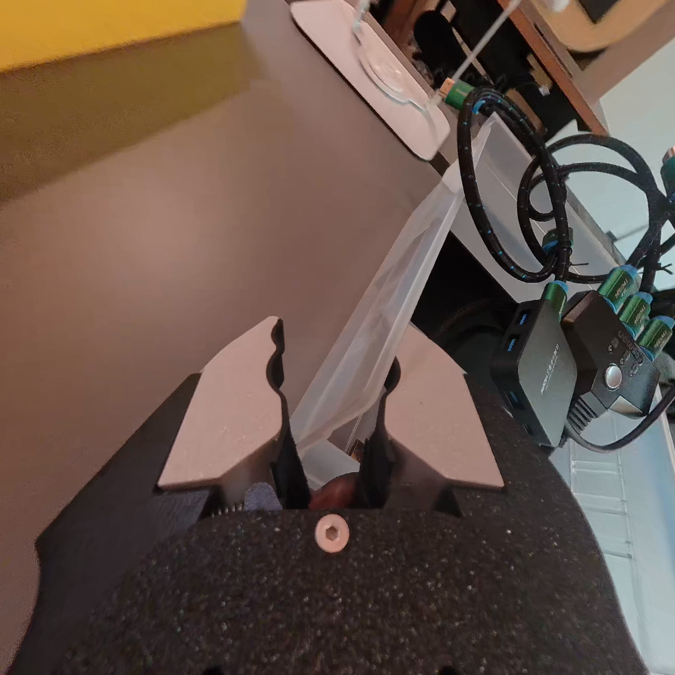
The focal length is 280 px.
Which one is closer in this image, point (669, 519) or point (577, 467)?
point (669, 519)

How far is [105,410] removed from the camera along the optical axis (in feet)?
0.415

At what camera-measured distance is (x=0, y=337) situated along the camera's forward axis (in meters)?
0.117

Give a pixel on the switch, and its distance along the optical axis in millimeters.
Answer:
(617, 368), 169 millimeters

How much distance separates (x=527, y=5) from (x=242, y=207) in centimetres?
186.3

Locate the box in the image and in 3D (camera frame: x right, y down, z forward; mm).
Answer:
(511, 175), at (151, -140, 245)

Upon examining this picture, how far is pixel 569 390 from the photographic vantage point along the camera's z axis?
0.155m

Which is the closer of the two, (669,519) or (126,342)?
(126,342)

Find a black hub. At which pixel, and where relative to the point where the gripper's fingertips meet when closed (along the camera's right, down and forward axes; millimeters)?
(537, 380), offset (101, 29, -4)

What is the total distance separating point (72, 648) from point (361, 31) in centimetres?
56.0

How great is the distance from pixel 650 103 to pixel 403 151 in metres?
4.590

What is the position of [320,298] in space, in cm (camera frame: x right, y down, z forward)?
(-1.3, -2.9, 20.8)

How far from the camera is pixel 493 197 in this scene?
259 mm

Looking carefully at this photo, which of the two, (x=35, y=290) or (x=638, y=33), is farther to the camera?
(x=638, y=33)

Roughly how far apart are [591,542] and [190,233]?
8.27 inches

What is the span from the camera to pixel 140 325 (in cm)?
14.4

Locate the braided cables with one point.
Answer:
(475, 190)

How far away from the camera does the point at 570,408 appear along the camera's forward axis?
0.544 ft

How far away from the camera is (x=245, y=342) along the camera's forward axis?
0.348 ft

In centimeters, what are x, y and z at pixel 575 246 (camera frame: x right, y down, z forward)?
(23.4, -8.9, 27.9)

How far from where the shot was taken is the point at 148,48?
7.98 inches
